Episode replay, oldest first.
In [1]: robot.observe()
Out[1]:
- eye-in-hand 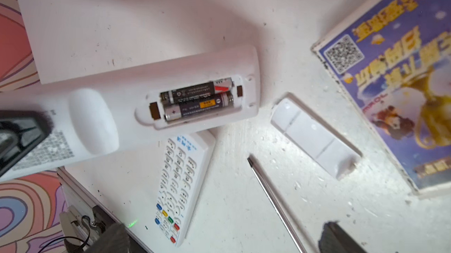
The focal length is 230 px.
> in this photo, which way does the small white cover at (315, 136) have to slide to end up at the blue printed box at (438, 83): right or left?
right
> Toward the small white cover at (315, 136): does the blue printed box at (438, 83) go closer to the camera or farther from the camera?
farther
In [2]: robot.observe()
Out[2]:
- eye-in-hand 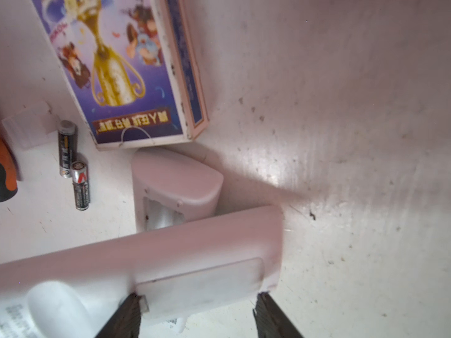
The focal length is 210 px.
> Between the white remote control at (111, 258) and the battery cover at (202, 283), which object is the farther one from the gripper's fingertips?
the white remote control
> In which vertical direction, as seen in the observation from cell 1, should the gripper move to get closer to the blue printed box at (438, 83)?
up
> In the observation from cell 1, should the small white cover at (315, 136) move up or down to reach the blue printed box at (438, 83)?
up
